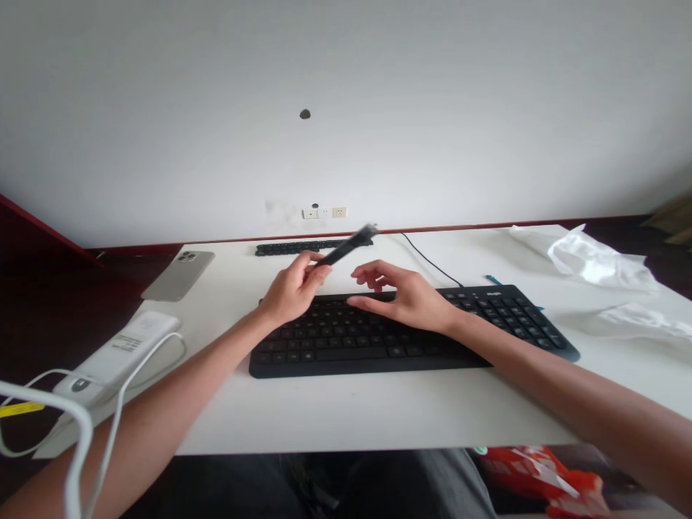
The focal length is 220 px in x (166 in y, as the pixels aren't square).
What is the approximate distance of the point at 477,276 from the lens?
449 mm

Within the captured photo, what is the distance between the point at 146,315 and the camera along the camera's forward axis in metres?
0.314

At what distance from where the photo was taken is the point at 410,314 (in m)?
0.281

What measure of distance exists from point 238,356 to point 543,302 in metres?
0.470

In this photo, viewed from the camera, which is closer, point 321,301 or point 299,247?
point 321,301

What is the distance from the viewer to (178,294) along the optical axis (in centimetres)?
37.9

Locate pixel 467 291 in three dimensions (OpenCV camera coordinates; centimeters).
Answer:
(19.4, 6.8, 39.6)

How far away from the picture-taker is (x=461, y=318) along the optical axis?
0.289m

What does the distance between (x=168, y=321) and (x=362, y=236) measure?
33.7cm

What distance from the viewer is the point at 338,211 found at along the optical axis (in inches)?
53.18

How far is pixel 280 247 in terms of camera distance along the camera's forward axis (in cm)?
48.8

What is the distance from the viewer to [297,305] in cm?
28.5

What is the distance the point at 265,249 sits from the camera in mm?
484

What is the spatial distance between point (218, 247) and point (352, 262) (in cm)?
31.8

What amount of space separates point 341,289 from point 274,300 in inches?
4.57

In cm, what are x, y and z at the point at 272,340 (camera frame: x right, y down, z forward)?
(-10.5, 15.2, 30.6)

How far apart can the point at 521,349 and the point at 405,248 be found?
289mm

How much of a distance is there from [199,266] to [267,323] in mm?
284

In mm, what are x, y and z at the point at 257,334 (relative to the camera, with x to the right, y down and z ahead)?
(-113, 125, 270)
